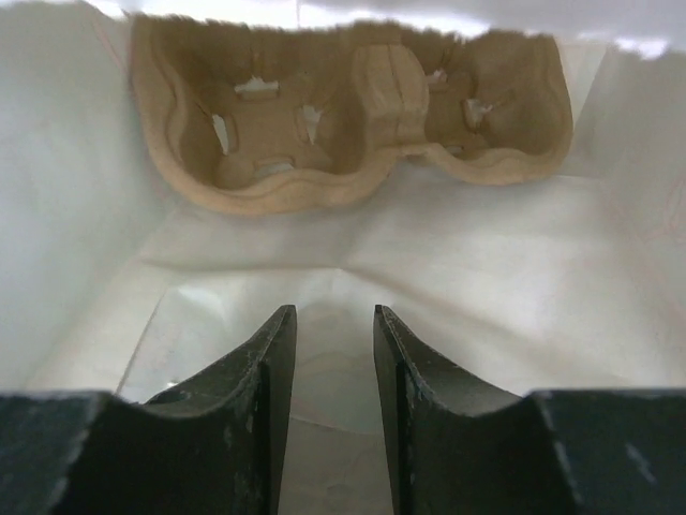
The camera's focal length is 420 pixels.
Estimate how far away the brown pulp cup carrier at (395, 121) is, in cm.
20.4
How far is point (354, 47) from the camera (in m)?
0.20
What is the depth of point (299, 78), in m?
0.23
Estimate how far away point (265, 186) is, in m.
0.20
